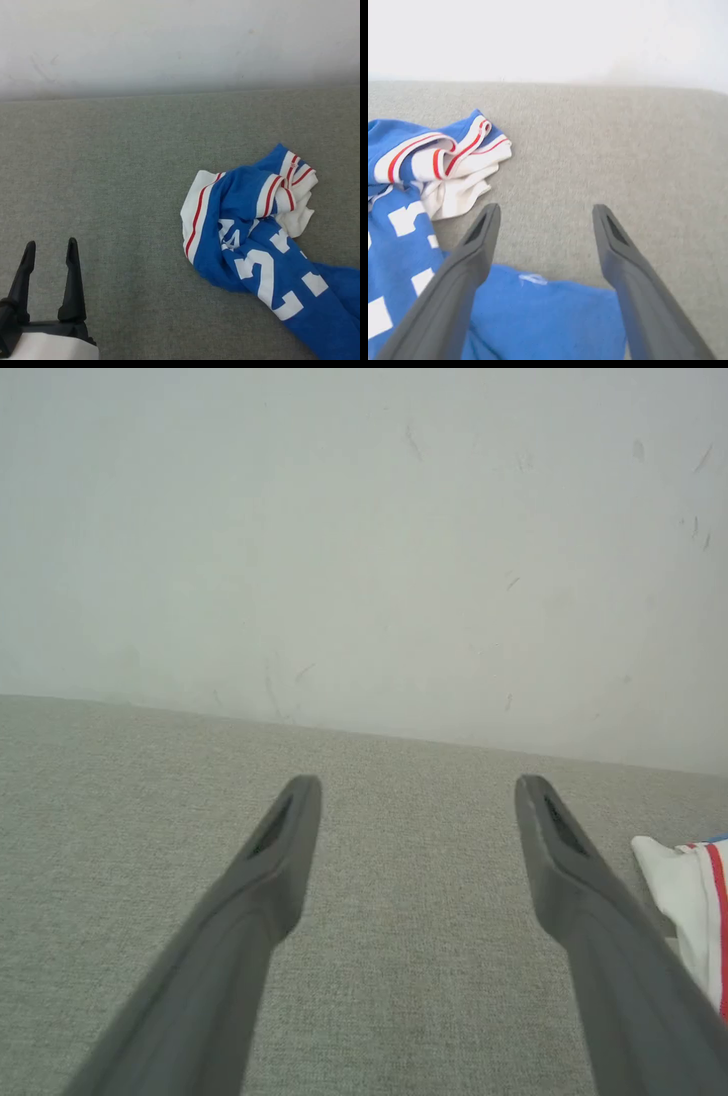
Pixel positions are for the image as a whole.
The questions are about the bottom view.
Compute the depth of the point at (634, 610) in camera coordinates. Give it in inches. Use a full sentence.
The z-distance from the camera to the point at (634, 610) is 18.7 inches.

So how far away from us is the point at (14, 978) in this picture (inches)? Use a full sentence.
The depth of the point at (14, 978) is 8.2 inches.

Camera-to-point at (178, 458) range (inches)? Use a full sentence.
From the viewpoint of this photo, the point at (178, 458) is 17.7 inches away.

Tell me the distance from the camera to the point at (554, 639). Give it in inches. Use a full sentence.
Relative to the camera, the point at (554, 639) sits at a depth of 19.7 inches.

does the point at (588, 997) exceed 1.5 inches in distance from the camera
Yes.

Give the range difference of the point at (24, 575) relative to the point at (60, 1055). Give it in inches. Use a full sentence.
The range offset of the point at (24, 575) beyond the point at (60, 1055) is 13.0 inches.

